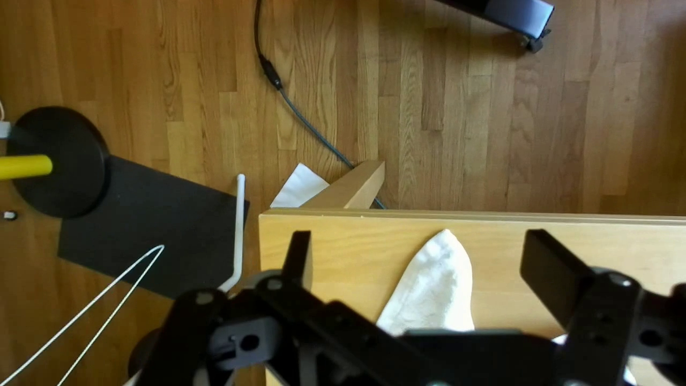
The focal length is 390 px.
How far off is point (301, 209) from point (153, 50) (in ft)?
3.437

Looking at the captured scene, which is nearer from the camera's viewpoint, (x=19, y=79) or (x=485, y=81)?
(x=485, y=81)

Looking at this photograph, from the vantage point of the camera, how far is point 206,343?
9.0 cm

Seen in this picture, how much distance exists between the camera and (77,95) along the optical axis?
1.229 meters

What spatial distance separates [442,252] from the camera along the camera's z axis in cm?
32.0

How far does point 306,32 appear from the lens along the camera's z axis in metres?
1.066

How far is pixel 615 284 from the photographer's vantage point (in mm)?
113

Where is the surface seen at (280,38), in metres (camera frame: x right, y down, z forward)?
(-0.180, -0.433, 1.083)

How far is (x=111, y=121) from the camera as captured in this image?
1224mm

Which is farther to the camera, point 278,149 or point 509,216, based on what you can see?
point 278,149

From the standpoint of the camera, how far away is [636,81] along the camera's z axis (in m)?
0.939

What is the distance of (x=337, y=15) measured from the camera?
1040 mm

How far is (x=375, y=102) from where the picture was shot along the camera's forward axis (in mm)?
1062

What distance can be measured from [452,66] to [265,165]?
0.587 metres

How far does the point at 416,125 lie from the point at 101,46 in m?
0.972

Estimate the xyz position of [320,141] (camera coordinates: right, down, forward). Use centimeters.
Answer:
(-7.3, -15.6, 111.7)

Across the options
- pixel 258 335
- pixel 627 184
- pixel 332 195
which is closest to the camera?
pixel 258 335

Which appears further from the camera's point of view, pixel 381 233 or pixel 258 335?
pixel 381 233

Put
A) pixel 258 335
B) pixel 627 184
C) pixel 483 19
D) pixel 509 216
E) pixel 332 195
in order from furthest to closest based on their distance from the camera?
pixel 627 184 > pixel 483 19 > pixel 332 195 > pixel 509 216 > pixel 258 335

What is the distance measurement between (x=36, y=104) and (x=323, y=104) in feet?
3.092

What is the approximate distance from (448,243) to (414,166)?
2.497 ft

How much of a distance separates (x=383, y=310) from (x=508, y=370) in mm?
284

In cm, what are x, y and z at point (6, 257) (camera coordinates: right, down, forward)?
(-118.5, 21.4, 137.5)
